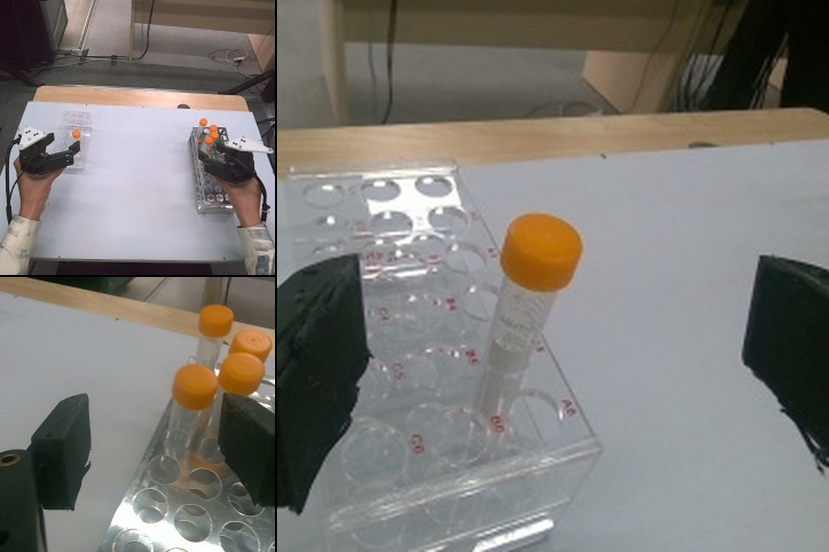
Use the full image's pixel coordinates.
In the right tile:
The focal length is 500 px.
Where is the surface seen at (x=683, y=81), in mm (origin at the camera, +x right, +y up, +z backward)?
(456, 692, -1824)

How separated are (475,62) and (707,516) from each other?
91.13 inches

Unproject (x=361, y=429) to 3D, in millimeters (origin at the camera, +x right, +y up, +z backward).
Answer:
(-54, -43, -135)

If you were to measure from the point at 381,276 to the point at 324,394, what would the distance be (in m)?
0.109

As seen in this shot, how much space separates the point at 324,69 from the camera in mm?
1902

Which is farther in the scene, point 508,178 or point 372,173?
point 508,178

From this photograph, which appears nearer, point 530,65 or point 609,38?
point 609,38

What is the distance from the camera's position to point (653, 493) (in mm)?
219

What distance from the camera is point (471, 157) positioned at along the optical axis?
41.8cm

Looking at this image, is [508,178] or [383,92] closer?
[508,178]

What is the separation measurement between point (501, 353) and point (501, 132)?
345 mm

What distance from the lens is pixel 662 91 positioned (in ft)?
5.995

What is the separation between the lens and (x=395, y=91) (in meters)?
1.888

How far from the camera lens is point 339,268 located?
8.6cm

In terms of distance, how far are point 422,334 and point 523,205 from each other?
200mm

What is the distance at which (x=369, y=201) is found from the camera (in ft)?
0.681

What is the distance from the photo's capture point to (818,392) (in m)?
0.086

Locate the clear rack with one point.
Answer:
(420, 346)
